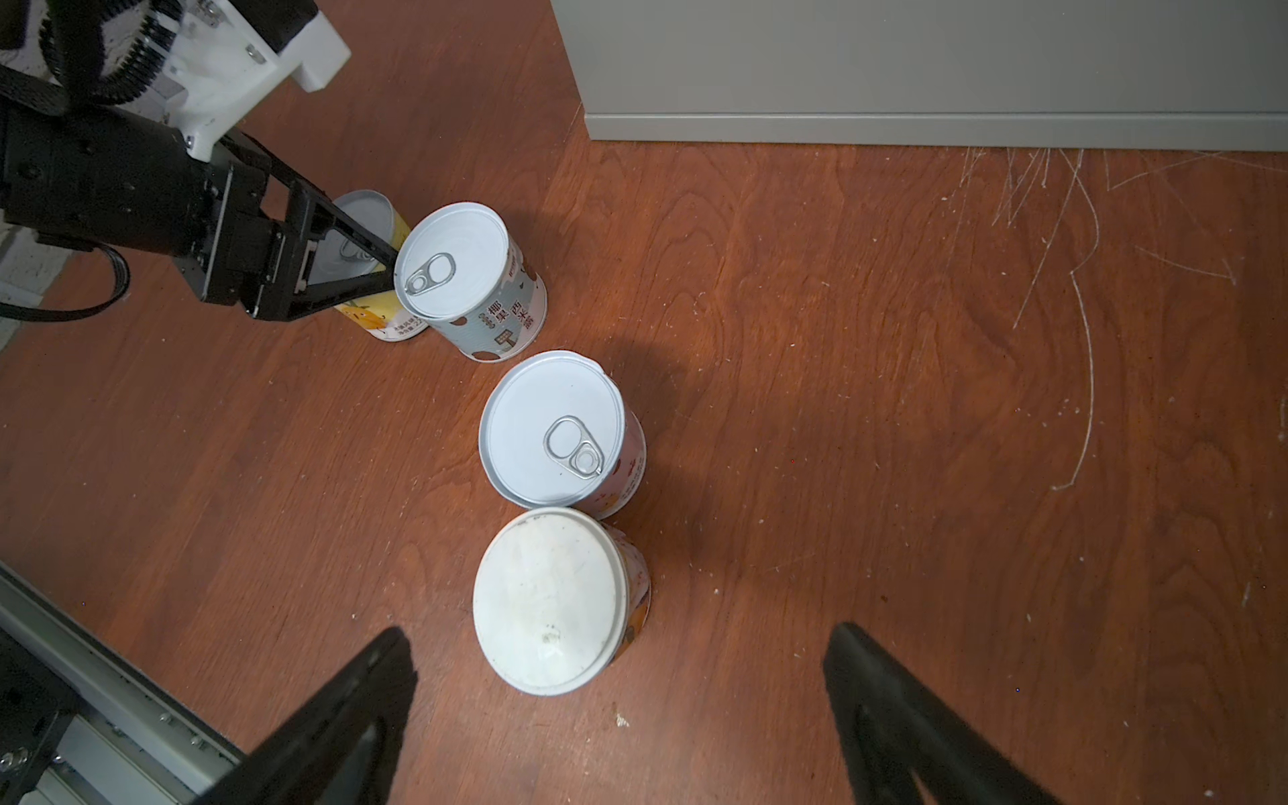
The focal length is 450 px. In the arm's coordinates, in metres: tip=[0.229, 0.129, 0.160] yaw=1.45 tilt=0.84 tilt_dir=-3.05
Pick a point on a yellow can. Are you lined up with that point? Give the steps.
Yellow can: pixel (342, 261)
Going straight down, the gripper lands at: (681, 600)
Offset right in the image ≈ -0.200 m
Offset up in the image ≈ 0.188 m
Image right, in the arm's axes = (cos(yaw), sin(yaw)) = (cos(1.45), sin(1.45)) = (0.121, 0.993)
Image up, in the arm's axes = (-sin(yaw), cos(yaw)) = (-0.993, 0.121)
Move = offset right * image right + offset up * image up = -0.200 * (0.121, 0.993) + 0.188 * (-0.993, 0.121) = (-0.211, -0.176) m
Goal = tip + move = (0.229, 0.129) + (-0.211, -0.176) = (0.018, -0.047) m
Distance to move = sqrt((-0.211)^2 + (-0.176)^2) = 0.275 m
Lined up (within 0.02 m)? 0.275 >= 0.02, so no
